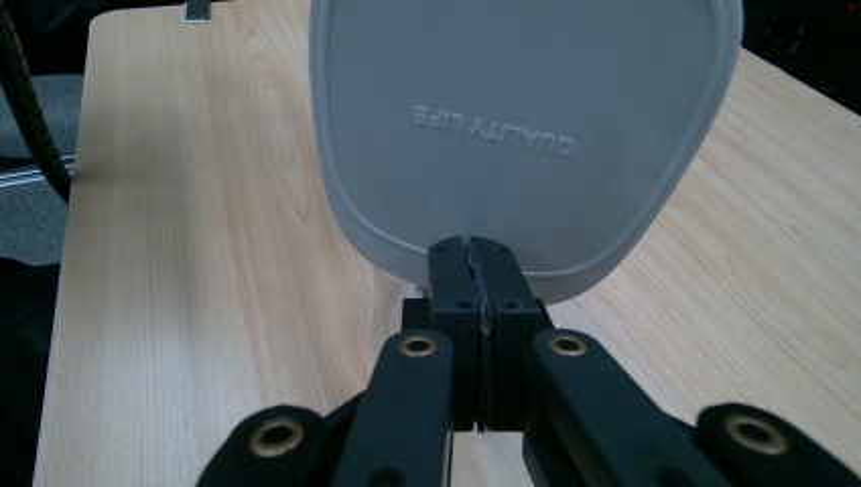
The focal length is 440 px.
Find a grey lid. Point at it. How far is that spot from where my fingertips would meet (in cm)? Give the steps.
Where the fingertips would meet: pixel (464, 277), depth ≈ 11.2 cm
Grey lid: pixel (518, 122), depth ≈ 9.5 cm
Forward = object depth − fingertip depth = 9.5 − 11.2 = -1.7 cm
Right of the fingertips ≈ 1.0 cm
Down from the fingertips ≈ -3.5 cm
Straight-line distance = √(forward² + right² + down²) = √((-1.7)² + 1.0² + (-3.5)²) = 4.0 cm
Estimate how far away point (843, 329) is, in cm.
23.3
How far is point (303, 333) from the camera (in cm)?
21.1
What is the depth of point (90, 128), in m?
0.29
